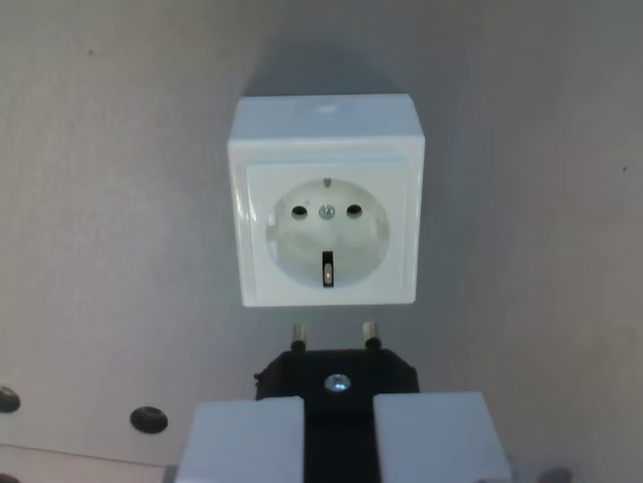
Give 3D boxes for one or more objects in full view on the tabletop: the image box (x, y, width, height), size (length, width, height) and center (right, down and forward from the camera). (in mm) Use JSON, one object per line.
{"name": "white power socket", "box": [228, 95, 196, 211], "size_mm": [61, 59, 51], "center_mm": [2, -17, 215]}

